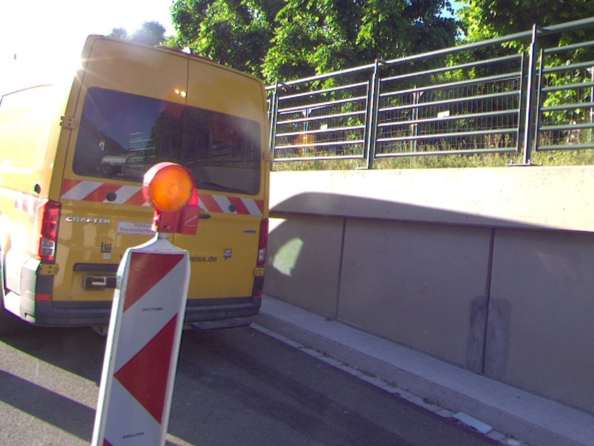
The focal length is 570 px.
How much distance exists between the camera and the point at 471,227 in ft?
16.2

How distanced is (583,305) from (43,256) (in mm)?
4549

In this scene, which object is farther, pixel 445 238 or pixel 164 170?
pixel 445 238

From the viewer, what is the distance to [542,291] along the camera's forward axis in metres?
4.35

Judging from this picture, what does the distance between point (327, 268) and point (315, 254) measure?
29cm

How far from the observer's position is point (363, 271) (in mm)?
6092

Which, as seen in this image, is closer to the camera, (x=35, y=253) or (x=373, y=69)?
(x=35, y=253)

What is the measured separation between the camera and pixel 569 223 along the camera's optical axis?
162 inches

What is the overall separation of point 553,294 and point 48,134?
159 inches

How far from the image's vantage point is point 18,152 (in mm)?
5277

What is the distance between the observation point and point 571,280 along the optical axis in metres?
4.17

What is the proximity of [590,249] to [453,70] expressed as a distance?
2.18 meters

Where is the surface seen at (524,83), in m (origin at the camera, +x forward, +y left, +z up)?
(4.61, -1.96, 1.15)

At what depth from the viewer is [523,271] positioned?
4.52m

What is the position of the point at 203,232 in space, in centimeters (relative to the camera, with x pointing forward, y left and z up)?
(262, 40, -4)

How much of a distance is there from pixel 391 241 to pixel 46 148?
3.17 m

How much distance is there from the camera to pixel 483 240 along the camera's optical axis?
16.0 feet

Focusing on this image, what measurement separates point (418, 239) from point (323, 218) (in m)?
1.54

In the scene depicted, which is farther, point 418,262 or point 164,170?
point 418,262

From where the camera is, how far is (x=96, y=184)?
14.9ft

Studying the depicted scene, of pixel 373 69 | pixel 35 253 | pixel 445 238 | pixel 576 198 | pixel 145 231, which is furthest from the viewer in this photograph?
pixel 373 69

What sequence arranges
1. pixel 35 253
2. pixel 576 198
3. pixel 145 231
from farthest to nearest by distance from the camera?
pixel 35 253
pixel 576 198
pixel 145 231

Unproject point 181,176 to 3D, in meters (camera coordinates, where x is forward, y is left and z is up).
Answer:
(2.62, 0.50, 0.20)
